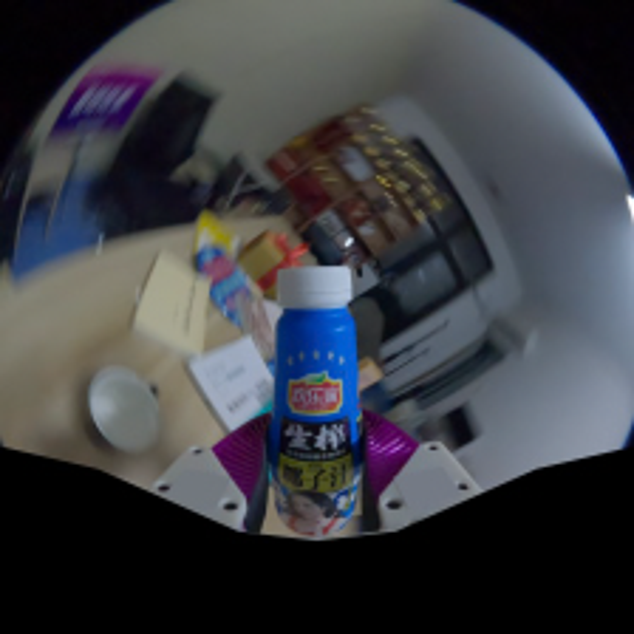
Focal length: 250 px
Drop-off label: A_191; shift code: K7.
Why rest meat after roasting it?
Resting helps the meat keep its juices when it is cut.
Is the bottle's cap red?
No, the cap is white.
the bottle at [312, 383] or the surface at [459, 213] nearer to camera
the bottle at [312, 383]
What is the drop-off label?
A_191
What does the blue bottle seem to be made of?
It seems to be made of plastic.
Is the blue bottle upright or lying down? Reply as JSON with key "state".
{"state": "upright"}
